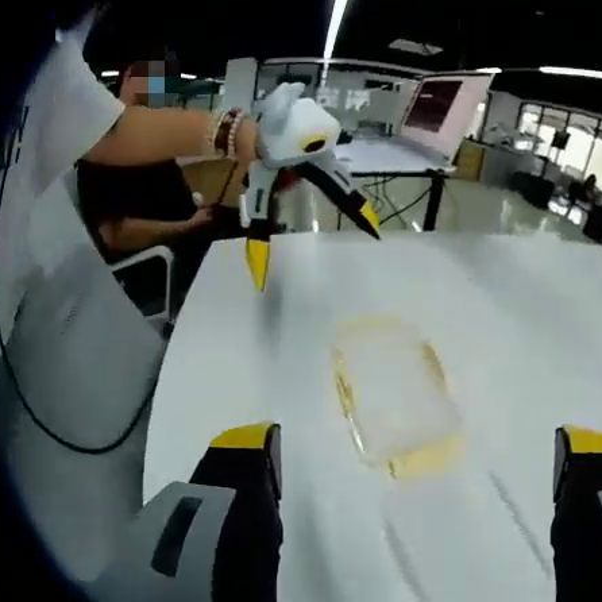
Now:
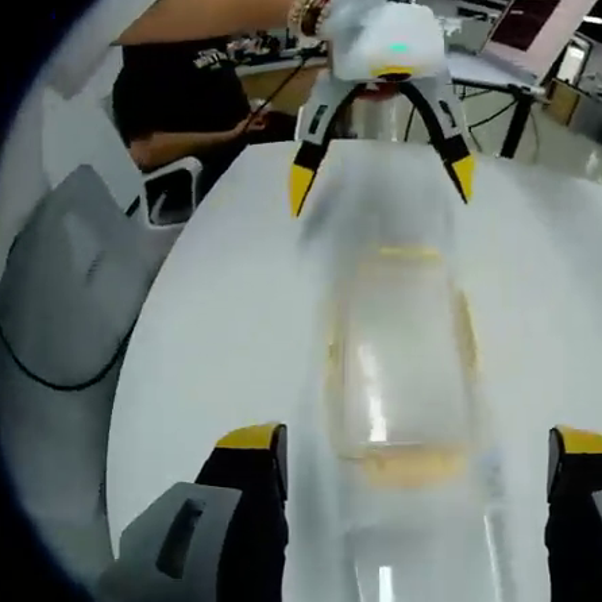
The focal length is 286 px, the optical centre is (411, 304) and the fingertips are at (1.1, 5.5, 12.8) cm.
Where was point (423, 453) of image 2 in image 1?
[424, 451]
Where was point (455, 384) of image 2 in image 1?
[435, 401]
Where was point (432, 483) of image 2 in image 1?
[437, 472]
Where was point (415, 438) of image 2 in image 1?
[415, 441]
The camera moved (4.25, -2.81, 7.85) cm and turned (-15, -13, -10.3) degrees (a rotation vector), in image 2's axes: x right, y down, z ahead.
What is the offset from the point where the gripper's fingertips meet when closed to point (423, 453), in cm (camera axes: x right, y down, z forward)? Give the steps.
Match in image 1: (424, 451)
Lens distortion: large, but it mostly cancels out here
Without the rotation = (424, 451) rotated by (15, 13, 10.3) degrees = (468, 374)
Disparity in y = 374 - 453 = -79 px
Pixels from centre = 374 - 304 = 70 px
Depth = (focal length × move down - pixels from centre × move ahead) / disparity = (286 × (-2.81) - 70 × 7.85) / (-79) = (-803.66 - 549.5) / (-79) = -1353.16 / (-79) = 17.1 cm
Right of the camera ≈ 0.8 cm
Down from the camera ≈ 9.9 cm
Offset = (right, down, depth) - fingertips = (0.8, 9.9, 17.1) - (1.1, 5.5, 12.8) = (-0.3, 4.4, 4.3) cm
Would closing now pinch that exact spot? no
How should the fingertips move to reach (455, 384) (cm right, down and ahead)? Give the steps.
Match in image 1: (435, 401)
Lens distortion: small
Without the rotation = (435, 401) rotated by (15, 13, 10.3) degrees = (488, 333)
Disparity in y = 333 - 384 = -51 px
Pixels from centre = 333 - 304 = 29 px
Depth = (focal length × move down - pixels from centre × move ahead) / disparity = (286 × (-2.81) - 29 × 7.85) / (-51) = (-803.66 - 227.65) / (-51) = -1031.31 / (-51) = 20.2 cm
Right of the camera ≈ 3.2 cm
Down from the camera ≈ 5.8 cm
Offset = (right, down, depth) - fingertips = (3.2, 5.8, 20.2) - (1.1, 5.5, 12.8) = (2.1, 0.3, 7.4) cm
Would closing now pinch that exact spot? no
